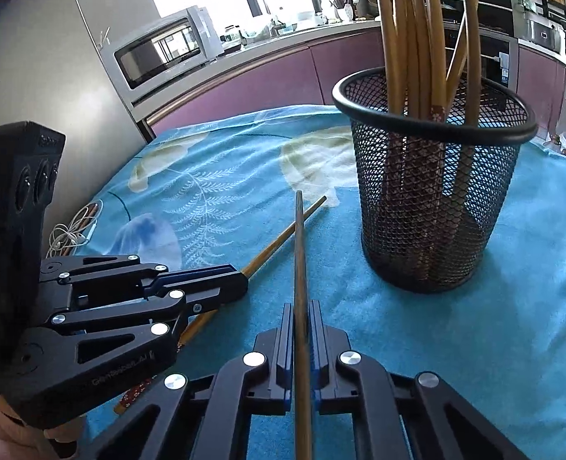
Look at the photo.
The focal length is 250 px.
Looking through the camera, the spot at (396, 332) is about 11.2 cm away.
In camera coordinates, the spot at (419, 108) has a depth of 10.3 cm.
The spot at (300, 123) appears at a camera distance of 29.0 cm.
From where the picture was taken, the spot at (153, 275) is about 13.7 cm away.
